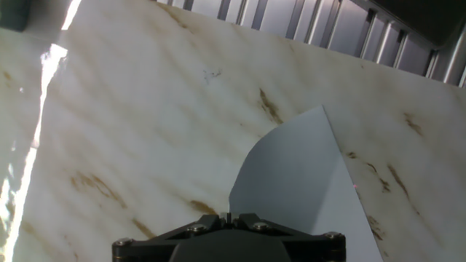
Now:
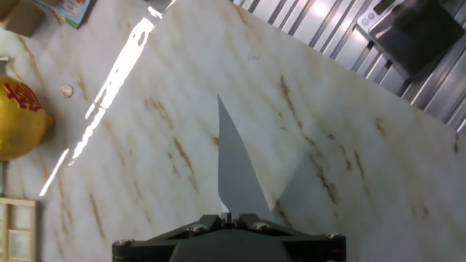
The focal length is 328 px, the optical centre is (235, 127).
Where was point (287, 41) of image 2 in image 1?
[253, 38]
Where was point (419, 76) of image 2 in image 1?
[448, 43]
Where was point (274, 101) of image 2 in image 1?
[259, 128]
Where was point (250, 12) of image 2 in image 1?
[186, 9]
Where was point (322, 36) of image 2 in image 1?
[301, 19]
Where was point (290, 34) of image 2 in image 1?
[255, 28]
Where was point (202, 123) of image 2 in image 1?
[167, 187]
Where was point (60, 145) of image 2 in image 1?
out of view
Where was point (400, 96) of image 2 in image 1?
[426, 75]
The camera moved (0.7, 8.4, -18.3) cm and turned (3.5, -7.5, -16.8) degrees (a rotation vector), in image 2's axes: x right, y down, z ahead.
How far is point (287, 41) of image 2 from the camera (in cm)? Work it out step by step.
Same point in image 1: (253, 38)
Lens distortion: small
Corrected for the turn = (253, 38) rotated by (-3.5, 7.5, 16.8) degrees = (318, 73)
Shift in y = 73 - 41 = 32 px
Pixels from centre = 73 - 127 = -54 px
Depth = (focal length × move down - pixels from centre × move ahead) / shift = (328 × 8.4 - (-54) × (-18.3)) / 32 = (2755.2 - 988.2) / 32 = 1767 / 32 = 55.2 cm
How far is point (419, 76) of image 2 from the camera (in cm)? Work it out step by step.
Same point in image 1: (448, 43)
Lens distortion: small
Corrected for the turn = (448, 43) rotated by (-3.5, 7.5, 16.8) degrees = (527, 134)
Shift in x = 527 - 419 = 108 px
Pixels from centre = 527 - 235 = 292 px
Depth = (focal length × move right - pixels from centre × move ahead) / shift = (328 × 0.7 - 292 × (-18.3)) / 108 = (229.6 - (-5343.6)) / 108 = 5573.2 / 108 = 51.6 cm
